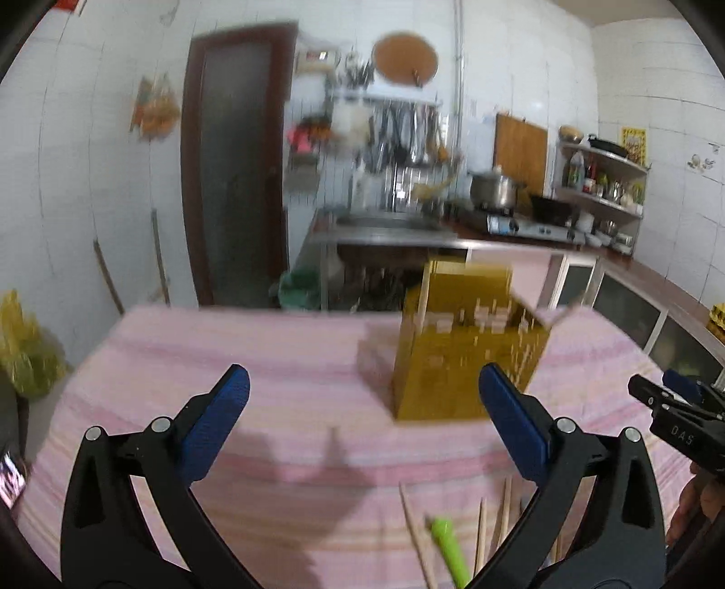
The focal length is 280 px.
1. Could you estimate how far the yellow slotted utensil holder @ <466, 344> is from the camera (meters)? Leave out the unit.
0.241
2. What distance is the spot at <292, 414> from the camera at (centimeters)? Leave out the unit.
28.5
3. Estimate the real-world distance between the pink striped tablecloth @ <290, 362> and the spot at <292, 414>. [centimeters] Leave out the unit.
9.1
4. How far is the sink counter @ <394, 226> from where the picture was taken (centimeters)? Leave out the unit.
114.7
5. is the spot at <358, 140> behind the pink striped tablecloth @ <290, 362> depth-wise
yes
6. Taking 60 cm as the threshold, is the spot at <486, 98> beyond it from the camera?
yes
